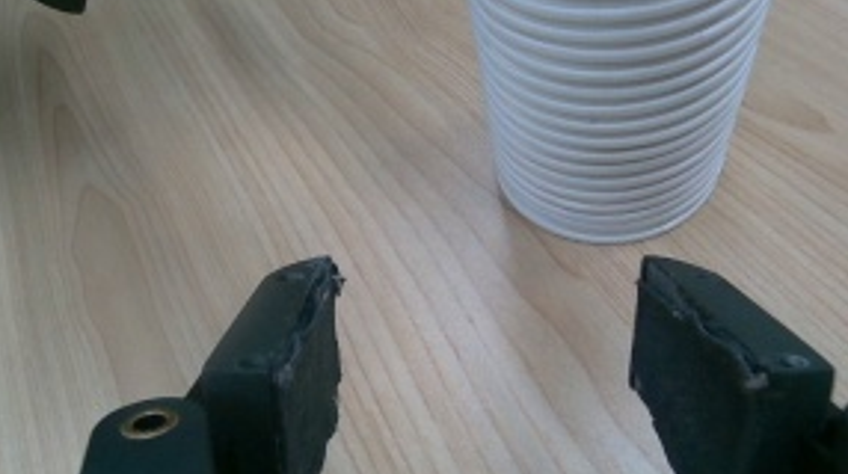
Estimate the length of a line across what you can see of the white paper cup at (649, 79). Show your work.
Physical size ≈ 6.5 cm
Opposite edges: (481, 79), (748, 79)
Apparent size = 748 - 481 = 267 px
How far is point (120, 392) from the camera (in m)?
0.201
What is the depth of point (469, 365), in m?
0.183
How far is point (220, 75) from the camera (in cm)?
27.4
